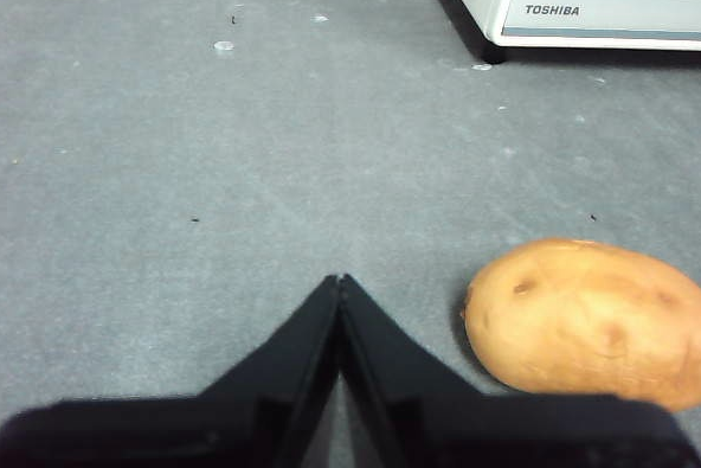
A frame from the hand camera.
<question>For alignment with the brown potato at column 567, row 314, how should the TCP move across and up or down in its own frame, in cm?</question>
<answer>Go 7.8 cm to the right and 3.6 cm down.</answer>
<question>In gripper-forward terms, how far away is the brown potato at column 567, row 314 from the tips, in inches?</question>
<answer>That'd be 2.1 in.</answer>
